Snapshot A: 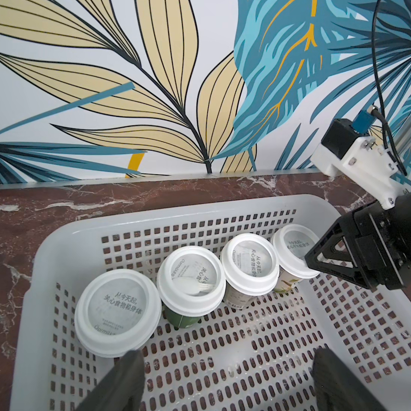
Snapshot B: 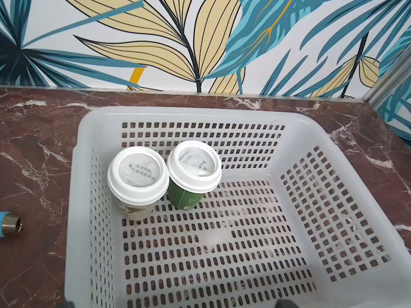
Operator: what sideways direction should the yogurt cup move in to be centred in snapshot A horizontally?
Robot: right
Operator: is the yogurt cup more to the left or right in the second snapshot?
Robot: left
